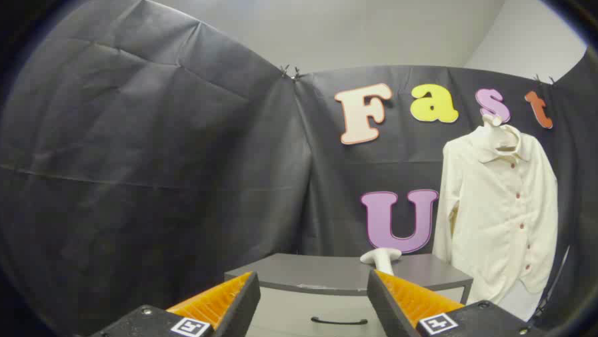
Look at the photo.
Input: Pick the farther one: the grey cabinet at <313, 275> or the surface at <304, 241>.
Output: The surface at <304, 241>.
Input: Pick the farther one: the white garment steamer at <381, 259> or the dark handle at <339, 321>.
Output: The white garment steamer.
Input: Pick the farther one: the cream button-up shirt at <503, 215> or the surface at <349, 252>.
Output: The surface at <349, 252>.
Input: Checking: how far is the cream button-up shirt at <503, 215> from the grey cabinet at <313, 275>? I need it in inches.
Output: Estimated: 20.4 in.
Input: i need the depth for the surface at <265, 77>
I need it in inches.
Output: Maybe 34.1 in.
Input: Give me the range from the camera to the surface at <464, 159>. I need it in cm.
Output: Around 46.9 cm.
